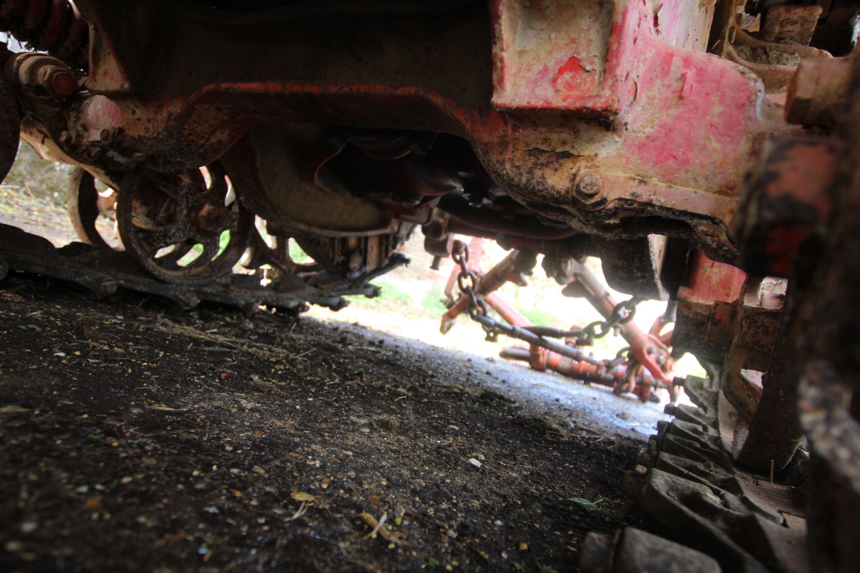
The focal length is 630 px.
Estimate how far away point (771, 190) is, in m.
0.432
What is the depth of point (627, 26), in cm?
62.2
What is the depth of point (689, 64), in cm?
64.7
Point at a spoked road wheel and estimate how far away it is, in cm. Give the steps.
Location: (183, 225)
Opposite edges: (118, 201), (245, 247)
Size in pixels = √((245 − 118)² + (247 − 201)²) = 135 px
Actual size ≈ 26.0 cm
Distance = focal length × actual size / size in pixels = 630 × 26.0 / 135 = 121.3 cm
